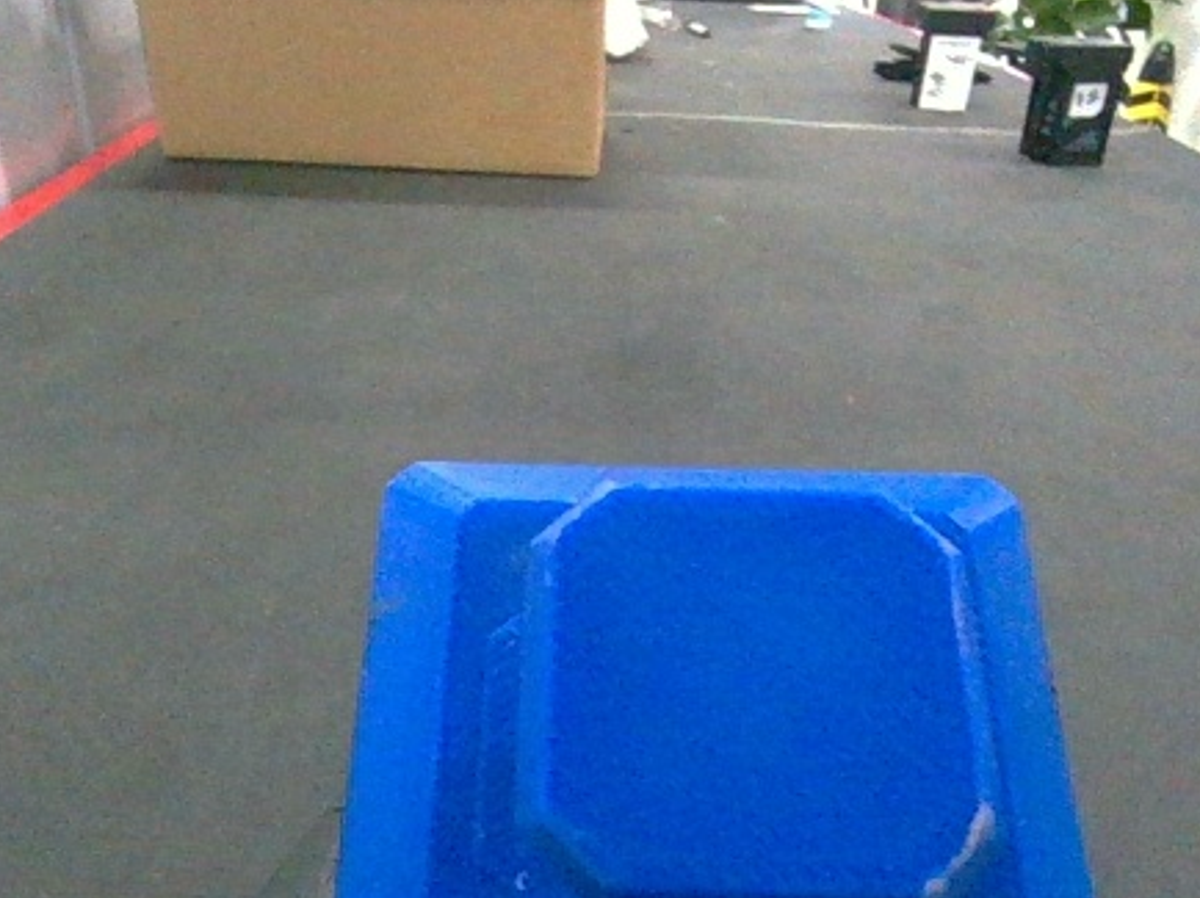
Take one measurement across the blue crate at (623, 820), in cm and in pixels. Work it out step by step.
Actual span ≈ 4.3 cm
Edge pixels: (347, 820), (1074, 820)
Apparent span = 1074 − 347 = 727 px
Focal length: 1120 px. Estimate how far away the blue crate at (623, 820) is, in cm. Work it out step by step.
Distance from the camera = focal length × actual span / apparent span = 1120 × 4.3 / 727 = 6.6 cm
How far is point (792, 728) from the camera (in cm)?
6.5
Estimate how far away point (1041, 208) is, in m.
1.146
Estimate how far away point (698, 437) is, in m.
0.656
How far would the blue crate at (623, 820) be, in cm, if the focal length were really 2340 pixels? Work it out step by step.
Distance from the camera = focal length × actual span / apparent span = 2340 × 4.3 / 727 = 13.8 cm
